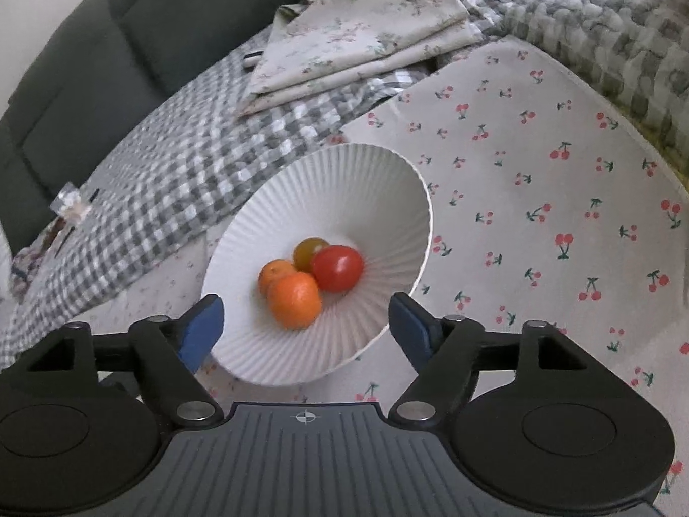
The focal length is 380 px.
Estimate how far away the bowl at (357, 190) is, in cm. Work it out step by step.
True span ≈ 21.0 cm
Edge pixels: (234, 376), (397, 152)
Span in pixels = √((397 − 234)² + (376 − 152)²) = 277 px
Depth = focal length × true span ÷ span in pixels = 380 × 21.0 ÷ 277 = 28.8 cm
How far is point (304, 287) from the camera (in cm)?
26.1
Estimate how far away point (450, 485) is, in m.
0.039
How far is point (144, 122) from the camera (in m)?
0.874
